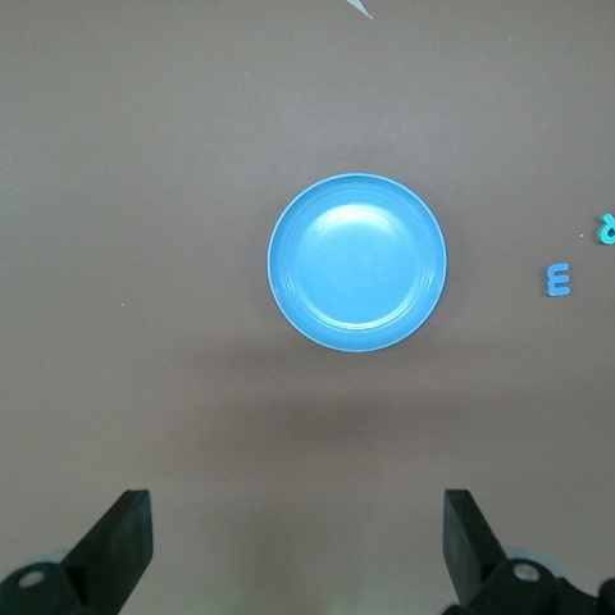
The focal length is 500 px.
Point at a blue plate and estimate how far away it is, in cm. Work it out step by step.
Location: (356, 256)
Edge pixels: (356, 173), (356, 351)
Size in the image = 351 - 173 = 178 px
Real size ~ 19.6 cm
Distance = focal length * real size / size in the image = 500 * 19.6 / 178 = 55.1 cm
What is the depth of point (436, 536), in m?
0.63
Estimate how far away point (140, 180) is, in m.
0.57
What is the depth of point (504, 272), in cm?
56.9
